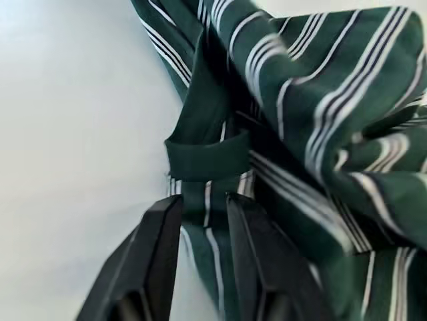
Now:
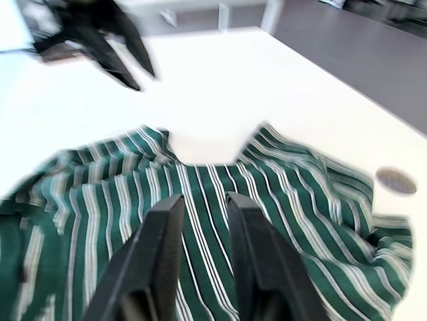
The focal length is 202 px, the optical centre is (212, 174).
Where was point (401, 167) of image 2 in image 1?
out of view
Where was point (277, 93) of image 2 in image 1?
out of view
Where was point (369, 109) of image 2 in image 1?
out of view
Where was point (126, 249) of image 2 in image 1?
on the gripper
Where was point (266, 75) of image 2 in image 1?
out of view
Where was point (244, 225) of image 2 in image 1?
on the gripper
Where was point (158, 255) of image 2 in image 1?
on the gripper
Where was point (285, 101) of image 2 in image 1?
out of view
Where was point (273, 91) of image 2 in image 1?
out of view
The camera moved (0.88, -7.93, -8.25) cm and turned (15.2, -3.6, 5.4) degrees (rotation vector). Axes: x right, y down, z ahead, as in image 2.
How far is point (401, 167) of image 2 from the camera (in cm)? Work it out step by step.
Match in image 1: out of view, so can't triangulate
Depth ~ 28.9 cm
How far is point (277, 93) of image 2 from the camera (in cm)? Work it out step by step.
Match in image 1: out of view, so can't triangulate
Depth ~ 42.8 cm
